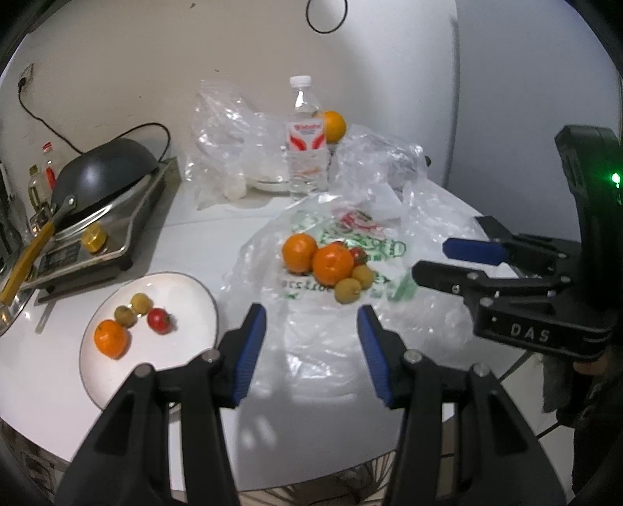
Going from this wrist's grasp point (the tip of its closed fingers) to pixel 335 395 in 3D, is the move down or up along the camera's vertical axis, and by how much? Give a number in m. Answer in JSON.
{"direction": "down", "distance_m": 0.083}

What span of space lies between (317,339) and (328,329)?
0.016 metres

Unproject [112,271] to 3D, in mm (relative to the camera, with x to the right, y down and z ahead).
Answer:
(-313, 32, 284)

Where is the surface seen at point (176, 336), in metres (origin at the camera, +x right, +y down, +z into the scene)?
(-0.135, 0.087, 0.205)

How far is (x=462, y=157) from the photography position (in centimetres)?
54.7

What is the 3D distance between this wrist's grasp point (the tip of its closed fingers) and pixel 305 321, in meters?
0.106

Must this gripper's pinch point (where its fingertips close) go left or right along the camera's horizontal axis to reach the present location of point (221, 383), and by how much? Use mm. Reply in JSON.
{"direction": "left", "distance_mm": 28}

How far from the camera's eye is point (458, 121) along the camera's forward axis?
0.506 metres

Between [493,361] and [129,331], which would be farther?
[129,331]

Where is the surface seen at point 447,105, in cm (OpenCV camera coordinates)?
(53.3, -56.2, 67.5)

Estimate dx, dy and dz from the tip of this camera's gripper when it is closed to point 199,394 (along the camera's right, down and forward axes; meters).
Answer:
(-0.032, 0.007, -0.075)

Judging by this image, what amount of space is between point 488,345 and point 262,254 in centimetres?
27.3

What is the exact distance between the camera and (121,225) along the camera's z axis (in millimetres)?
262

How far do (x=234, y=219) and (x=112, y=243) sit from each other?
214 millimetres

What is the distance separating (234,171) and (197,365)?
0.376m

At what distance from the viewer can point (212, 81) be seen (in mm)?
477

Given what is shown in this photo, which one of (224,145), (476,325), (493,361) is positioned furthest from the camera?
(224,145)

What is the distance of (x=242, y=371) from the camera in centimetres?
7.5

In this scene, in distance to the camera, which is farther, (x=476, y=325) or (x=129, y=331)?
(x=129, y=331)

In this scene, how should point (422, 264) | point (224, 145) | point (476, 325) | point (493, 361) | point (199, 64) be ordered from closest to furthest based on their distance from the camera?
1. point (476, 325)
2. point (422, 264)
3. point (493, 361)
4. point (224, 145)
5. point (199, 64)

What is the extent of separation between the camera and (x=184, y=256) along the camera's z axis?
323mm

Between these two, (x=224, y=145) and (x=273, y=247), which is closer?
(x=273, y=247)

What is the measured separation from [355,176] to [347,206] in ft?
0.179

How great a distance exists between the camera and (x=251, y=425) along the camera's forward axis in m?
0.148

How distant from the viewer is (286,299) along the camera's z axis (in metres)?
0.253

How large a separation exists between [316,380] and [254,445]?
76 mm

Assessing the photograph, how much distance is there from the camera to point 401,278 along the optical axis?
0.875 feet
